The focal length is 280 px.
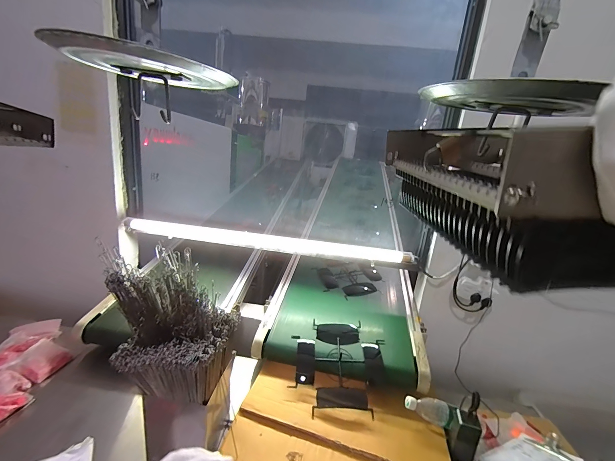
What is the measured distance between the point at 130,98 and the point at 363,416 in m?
1.41

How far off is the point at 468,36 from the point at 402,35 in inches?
10.22

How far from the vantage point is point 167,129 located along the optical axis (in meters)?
1.71

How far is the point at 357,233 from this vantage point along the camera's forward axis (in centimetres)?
220.7

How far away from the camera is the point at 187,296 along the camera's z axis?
62.1 centimetres

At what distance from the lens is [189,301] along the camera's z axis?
624 millimetres

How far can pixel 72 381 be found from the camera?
2.972ft

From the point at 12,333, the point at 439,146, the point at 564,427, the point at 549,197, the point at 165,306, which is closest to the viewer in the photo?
the point at 549,197

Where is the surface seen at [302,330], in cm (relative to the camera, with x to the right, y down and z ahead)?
(-1.7, 36.7, 100.2)

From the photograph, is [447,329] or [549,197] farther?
[447,329]

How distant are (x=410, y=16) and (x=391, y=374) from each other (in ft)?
4.20

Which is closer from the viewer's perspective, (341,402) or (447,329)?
(341,402)

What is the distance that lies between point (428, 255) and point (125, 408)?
1.13 m

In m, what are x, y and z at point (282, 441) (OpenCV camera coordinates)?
(-0.064, 0.548, 0.713)

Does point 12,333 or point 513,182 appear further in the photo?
point 12,333

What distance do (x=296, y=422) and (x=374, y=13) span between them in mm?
1415

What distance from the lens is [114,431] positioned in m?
0.79

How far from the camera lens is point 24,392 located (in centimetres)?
79.0

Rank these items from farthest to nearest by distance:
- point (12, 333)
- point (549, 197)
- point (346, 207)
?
point (346, 207), point (12, 333), point (549, 197)

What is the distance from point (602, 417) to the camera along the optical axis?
1019 mm

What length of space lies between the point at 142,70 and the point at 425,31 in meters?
1.12

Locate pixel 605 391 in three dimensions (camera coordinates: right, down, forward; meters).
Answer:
(1.093, 0.594, 1.015)

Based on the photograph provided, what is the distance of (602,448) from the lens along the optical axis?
1.02m
